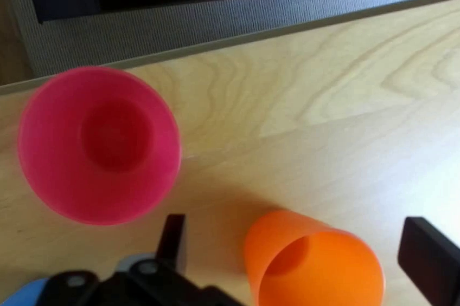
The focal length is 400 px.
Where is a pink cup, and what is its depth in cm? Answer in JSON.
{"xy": [50, 153], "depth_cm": 21.3}
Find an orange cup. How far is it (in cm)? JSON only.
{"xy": [318, 272], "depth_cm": 28.9}
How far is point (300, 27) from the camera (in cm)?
28.7
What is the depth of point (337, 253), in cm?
27.0
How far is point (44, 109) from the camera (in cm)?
19.8
